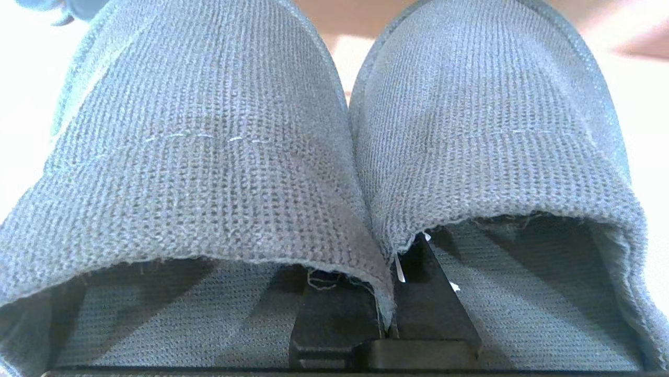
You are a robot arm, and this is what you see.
distance camera to the spot at pixel (604, 40)	45.6 centimeters.
